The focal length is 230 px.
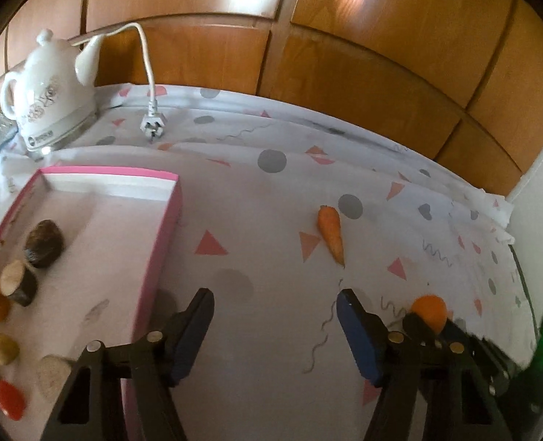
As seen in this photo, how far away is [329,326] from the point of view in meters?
0.150

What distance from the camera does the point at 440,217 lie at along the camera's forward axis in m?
0.278

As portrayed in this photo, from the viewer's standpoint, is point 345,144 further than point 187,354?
Yes

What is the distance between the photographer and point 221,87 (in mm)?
323

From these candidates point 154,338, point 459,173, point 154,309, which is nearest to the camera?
point 154,338

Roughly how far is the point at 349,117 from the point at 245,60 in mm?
203

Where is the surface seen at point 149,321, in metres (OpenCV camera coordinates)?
(-0.078, 0.063, 0.118)

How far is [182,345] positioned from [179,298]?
7.3 centimetres

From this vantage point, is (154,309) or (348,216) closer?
(154,309)

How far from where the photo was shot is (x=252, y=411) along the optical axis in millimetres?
99

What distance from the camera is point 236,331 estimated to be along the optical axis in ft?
0.435

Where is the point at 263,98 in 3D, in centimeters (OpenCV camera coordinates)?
(-1.2, -19.1, 31.3)

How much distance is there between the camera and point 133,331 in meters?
0.088

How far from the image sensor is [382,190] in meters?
0.257

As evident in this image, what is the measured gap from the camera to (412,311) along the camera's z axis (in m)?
0.157

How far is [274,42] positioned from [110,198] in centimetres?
31.0

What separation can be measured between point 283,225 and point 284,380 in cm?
12.8

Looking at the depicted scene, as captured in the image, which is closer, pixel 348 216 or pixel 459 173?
pixel 348 216

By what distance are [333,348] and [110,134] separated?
1.178 feet

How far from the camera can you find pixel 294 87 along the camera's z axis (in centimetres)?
32.1

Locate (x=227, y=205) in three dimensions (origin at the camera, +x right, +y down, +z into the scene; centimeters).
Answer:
(-3.9, -1.3, 19.7)

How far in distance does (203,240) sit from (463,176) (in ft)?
1.907

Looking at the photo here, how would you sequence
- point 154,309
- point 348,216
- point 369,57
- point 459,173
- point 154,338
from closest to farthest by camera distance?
point 154,338
point 154,309
point 348,216
point 369,57
point 459,173
